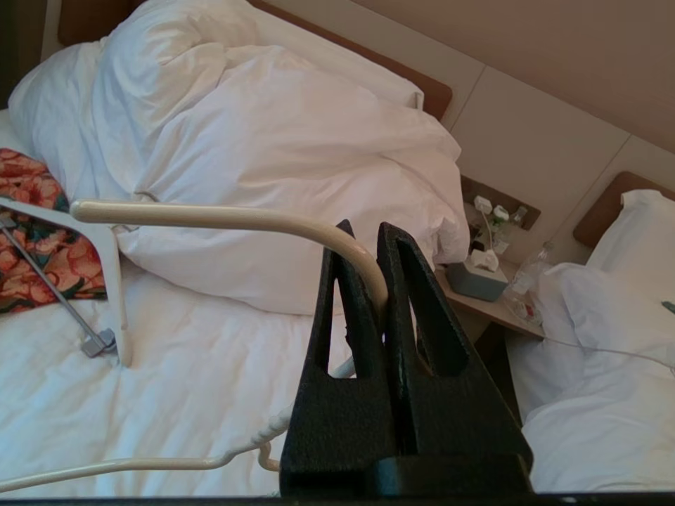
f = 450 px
the spot at pixel 515,182 depth: 165.5 centimeters.
depth to the nightstand seen at 481,306: 145.1 centimeters.
camera-nearest of the spot at pixel 156,46 and the spot at pixel 41,343: The spot at pixel 41,343.
the spot at pixel 529,376 camera distance: 140.6 centimeters.
the spot at pixel 183,77 camera range: 86.8 centimeters.
distance between the nightstand seen at 481,306 and the spot at pixel 442,190: 48.4 centimeters.
